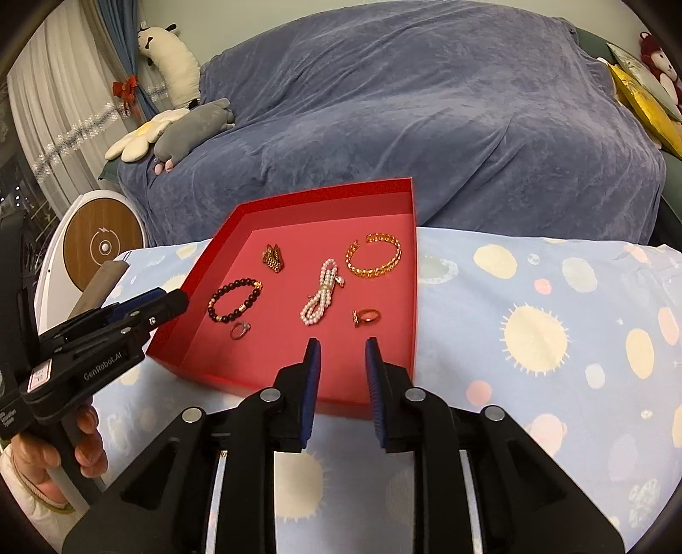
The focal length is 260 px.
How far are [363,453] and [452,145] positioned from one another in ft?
2.139

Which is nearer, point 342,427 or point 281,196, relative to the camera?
point 342,427

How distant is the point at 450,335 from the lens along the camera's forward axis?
0.644 ft

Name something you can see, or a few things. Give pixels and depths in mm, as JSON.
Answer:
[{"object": "pale blue cloth", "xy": [554, 341], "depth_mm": 162}]

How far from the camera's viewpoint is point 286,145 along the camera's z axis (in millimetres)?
689

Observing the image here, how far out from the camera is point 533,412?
133 millimetres

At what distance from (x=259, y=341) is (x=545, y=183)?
0.732 m

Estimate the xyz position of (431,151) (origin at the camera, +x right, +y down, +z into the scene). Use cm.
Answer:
(22.4, -31.2, 57.5)

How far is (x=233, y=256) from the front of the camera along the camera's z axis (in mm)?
335

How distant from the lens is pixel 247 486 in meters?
0.043

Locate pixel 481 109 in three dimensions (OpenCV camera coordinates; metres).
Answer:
(0.398, -0.473, 0.553)

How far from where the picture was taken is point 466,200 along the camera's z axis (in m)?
0.610

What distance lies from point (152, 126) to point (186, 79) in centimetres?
54.1

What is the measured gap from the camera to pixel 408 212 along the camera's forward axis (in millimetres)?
304

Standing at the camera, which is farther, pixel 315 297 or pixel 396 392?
pixel 315 297

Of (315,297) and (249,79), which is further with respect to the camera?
(249,79)

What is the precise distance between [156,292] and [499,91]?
40.64 inches

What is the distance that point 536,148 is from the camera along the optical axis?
1.545 ft
